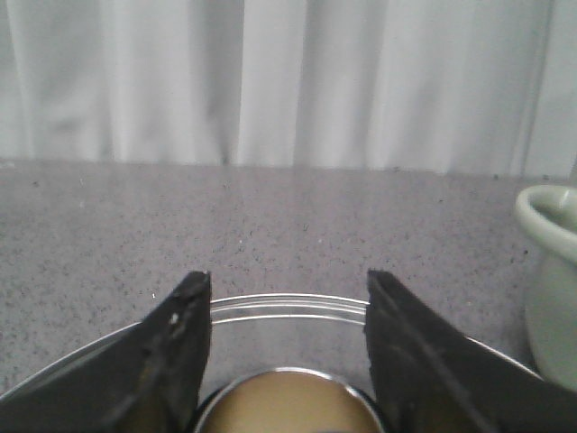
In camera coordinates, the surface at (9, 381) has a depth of 26.2 cm.
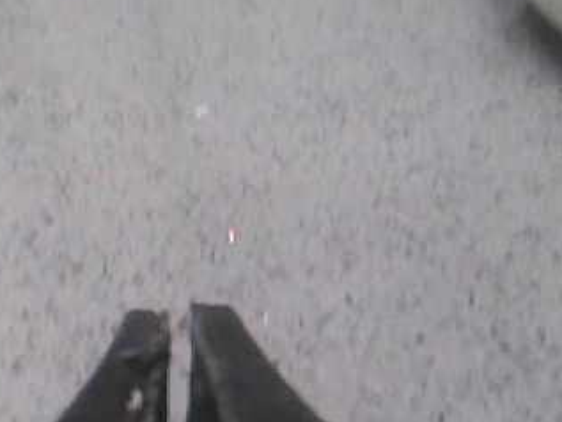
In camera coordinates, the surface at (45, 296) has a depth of 20.9 cm.
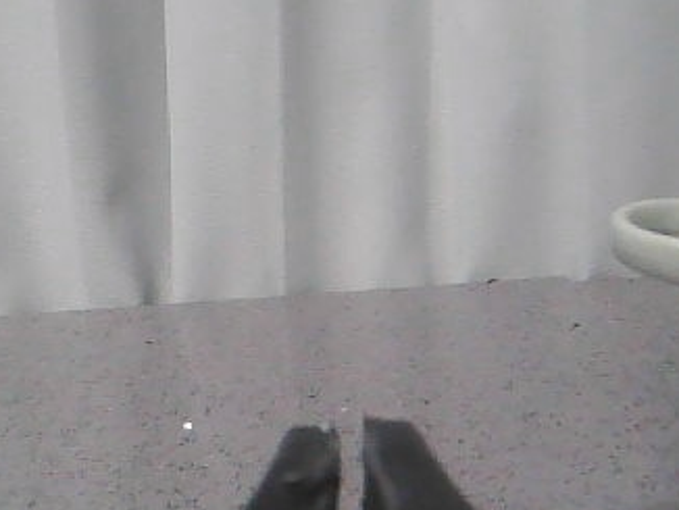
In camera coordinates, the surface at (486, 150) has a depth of 67.2 cm.
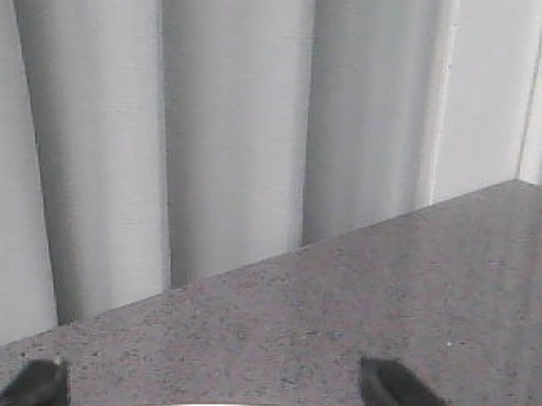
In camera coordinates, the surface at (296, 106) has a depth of 59.7 cm.
